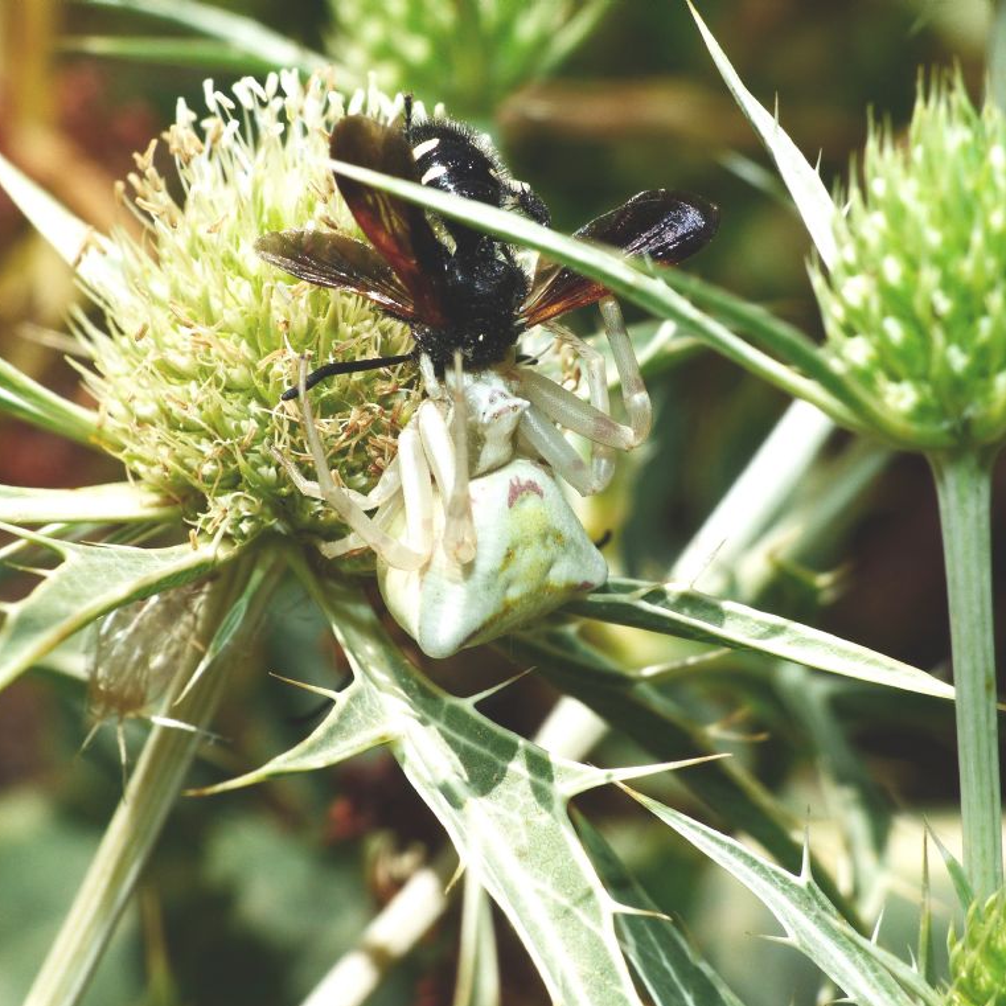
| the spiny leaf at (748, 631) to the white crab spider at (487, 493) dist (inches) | 0.3 |
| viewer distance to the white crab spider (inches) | 2.1 |
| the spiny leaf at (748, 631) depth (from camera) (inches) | 2.0 |
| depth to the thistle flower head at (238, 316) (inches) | 2.3 |
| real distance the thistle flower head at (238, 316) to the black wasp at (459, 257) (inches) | 0.3 |
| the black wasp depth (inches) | 2.1 |
